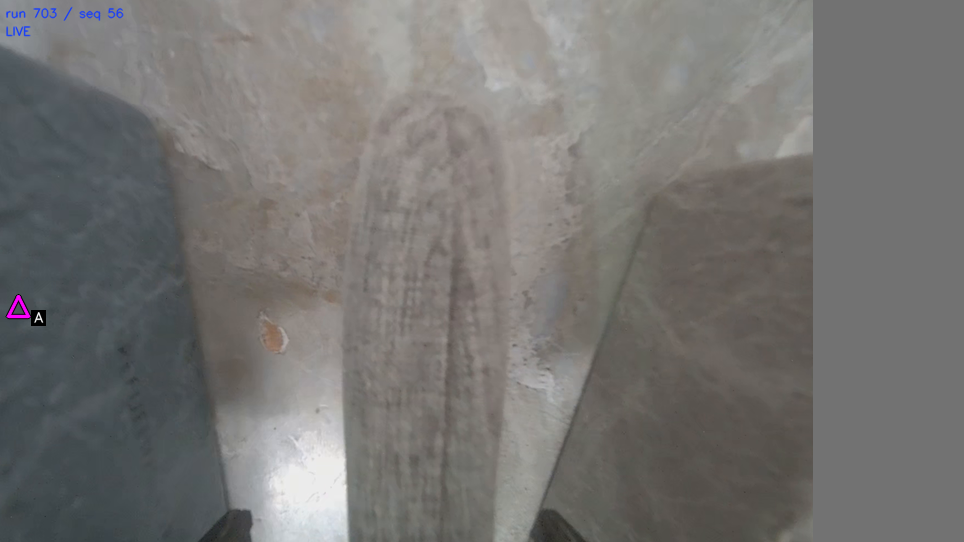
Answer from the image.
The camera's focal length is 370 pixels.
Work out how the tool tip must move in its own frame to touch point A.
6.1 centimeters left, 6.1 centimeters up and 0.9 centimeters back
